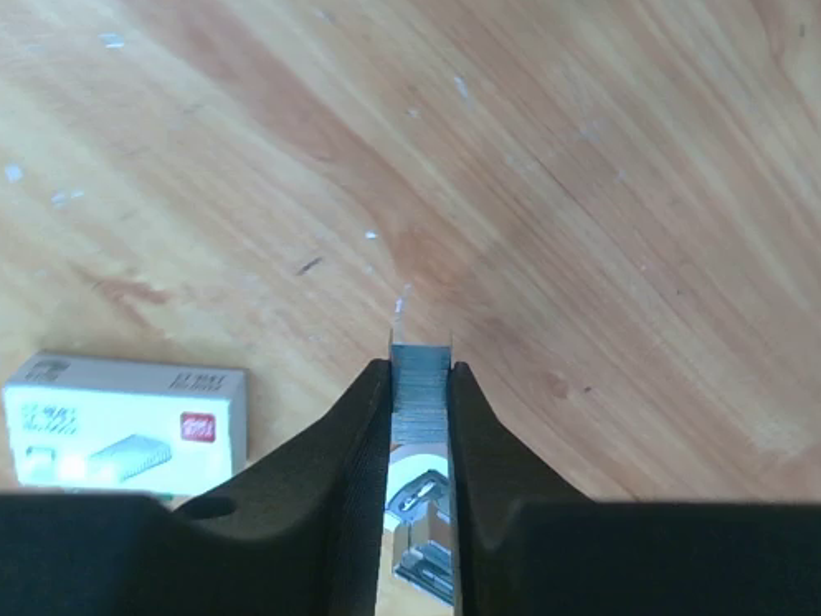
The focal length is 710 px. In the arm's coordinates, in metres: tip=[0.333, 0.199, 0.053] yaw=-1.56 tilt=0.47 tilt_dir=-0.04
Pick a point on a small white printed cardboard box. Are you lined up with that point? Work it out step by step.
Small white printed cardboard box: pixel (121, 425)
Going straight down, the gripper lands at: (421, 313)
Gap right in the image ≈ -0.073 m
Gap up in the image ≈ -0.022 m
Image right, in the arm's axes = (cos(yaw), sin(yaw)) = (cos(-1.56), sin(-1.56)) = (0.011, -1.000)
Image up, in the arm's axes = (-sin(yaw), cos(yaw)) = (1.000, 0.011)
Move = gap right × image right + gap up × image up = -0.073 × (0.011, -1.000) + (-0.022) × (1.000, 0.011) = (-0.023, 0.073) m
Goal = tip + move = (0.333, 0.199) + (-0.023, 0.073) = (0.310, 0.272) m
Distance to move = √((-0.023)² + 0.073²) = 0.077 m
Lined up (within 0.02 m)? 0.077 ≥ 0.02, so no
